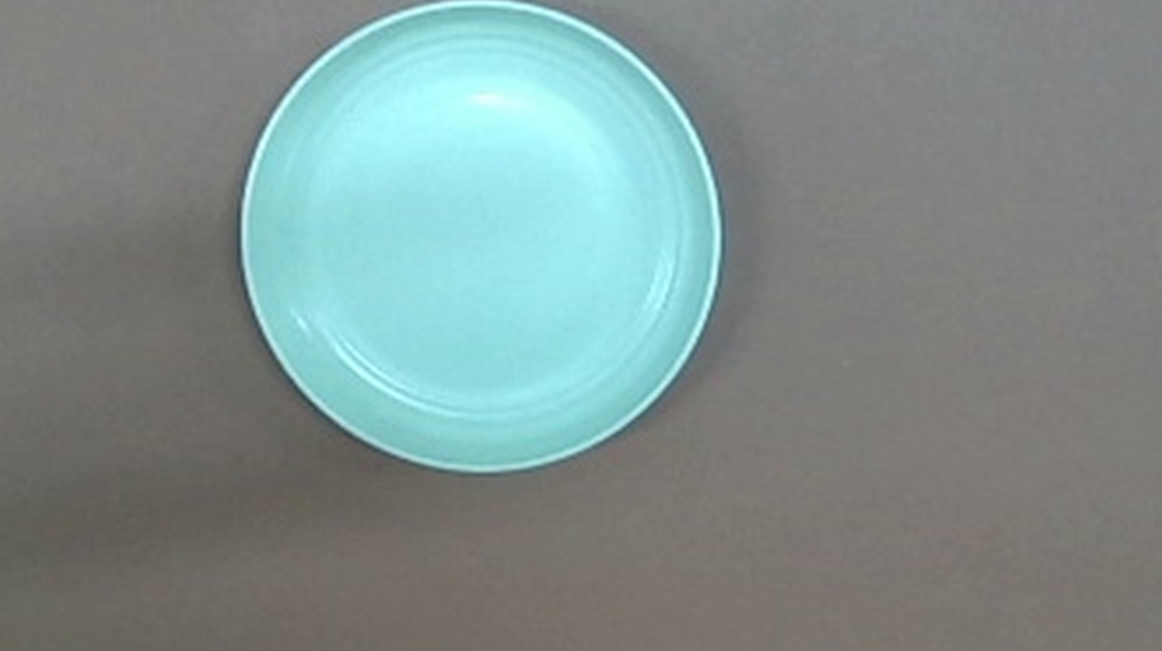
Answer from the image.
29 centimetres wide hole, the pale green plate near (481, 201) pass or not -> yes
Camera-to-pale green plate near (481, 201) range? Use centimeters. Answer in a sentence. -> Relative to the camera, the pale green plate near (481, 201) sits at a depth of 56.8 centimetres.
